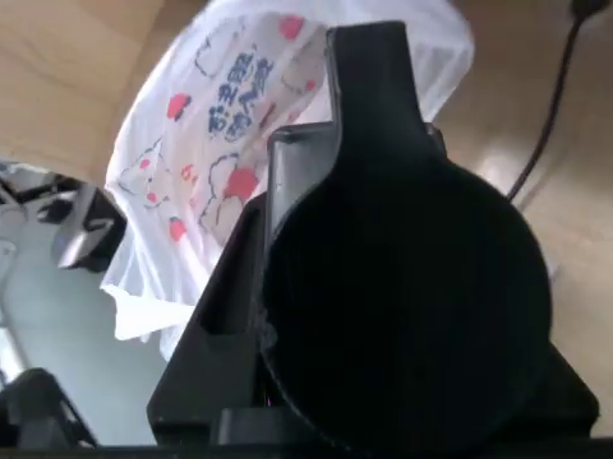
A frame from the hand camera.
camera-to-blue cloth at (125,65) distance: No blue cloth in this image
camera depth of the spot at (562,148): 0.29m
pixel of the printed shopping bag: (213,115)
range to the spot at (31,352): 2.14m
